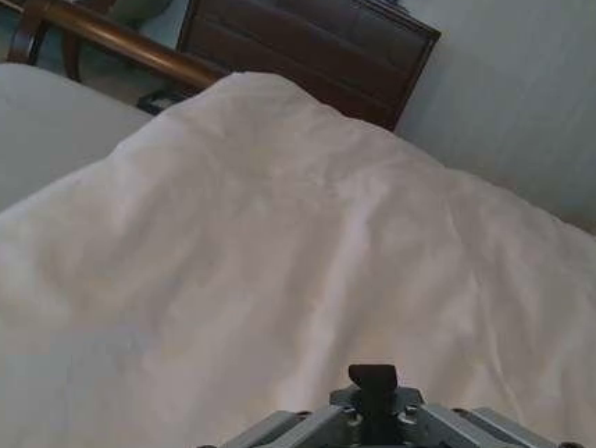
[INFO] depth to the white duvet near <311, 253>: 2 feet
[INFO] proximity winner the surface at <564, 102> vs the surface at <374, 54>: The surface at <374, 54>
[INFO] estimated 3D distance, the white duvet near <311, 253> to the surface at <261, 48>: 8 feet
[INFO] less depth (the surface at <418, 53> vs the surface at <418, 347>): The surface at <418, 347>
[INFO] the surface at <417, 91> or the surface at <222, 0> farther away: The surface at <417, 91>
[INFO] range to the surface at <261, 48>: 9 feet
